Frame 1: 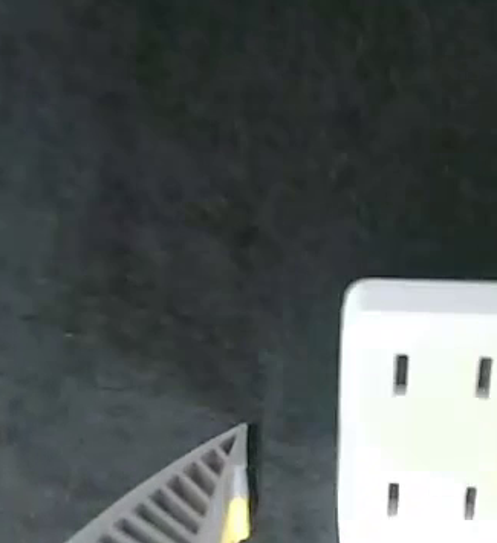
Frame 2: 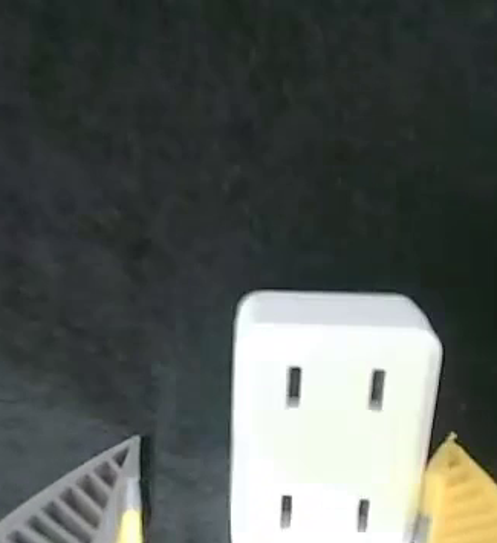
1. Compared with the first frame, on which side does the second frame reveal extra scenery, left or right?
right
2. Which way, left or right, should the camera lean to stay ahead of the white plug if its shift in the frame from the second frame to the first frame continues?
right
